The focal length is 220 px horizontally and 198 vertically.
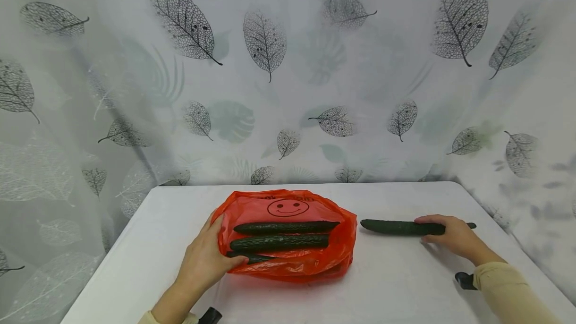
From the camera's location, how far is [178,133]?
642mm

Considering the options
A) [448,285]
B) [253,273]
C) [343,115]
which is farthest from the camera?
[343,115]

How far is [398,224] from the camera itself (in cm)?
56.1

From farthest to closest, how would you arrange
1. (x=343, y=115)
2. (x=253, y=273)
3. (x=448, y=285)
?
(x=343, y=115) → (x=448, y=285) → (x=253, y=273)

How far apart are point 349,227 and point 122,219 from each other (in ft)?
2.09

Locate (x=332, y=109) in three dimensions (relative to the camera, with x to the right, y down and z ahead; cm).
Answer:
(12.1, -15.6, 60.7)

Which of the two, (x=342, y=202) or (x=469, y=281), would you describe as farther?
(x=342, y=202)

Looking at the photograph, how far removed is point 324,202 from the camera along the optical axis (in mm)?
479

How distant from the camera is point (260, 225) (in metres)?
0.57

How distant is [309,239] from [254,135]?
353 millimetres

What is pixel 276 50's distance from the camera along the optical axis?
495 mm

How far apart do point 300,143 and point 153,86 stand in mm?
415

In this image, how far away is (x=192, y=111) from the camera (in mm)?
609

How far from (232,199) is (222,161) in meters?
0.26

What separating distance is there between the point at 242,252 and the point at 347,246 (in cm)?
24.6

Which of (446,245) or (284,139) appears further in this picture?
(284,139)

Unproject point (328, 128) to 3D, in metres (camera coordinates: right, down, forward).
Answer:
(0.116, -0.106, 0.643)

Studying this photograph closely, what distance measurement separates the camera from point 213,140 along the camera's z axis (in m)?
0.67

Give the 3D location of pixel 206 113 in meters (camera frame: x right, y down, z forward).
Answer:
(-0.226, -0.149, 0.620)

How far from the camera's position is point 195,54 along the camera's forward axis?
0.52 metres

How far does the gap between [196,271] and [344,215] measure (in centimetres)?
28.0

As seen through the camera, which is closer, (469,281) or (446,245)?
(469,281)

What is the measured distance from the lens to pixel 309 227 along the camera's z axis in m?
0.57
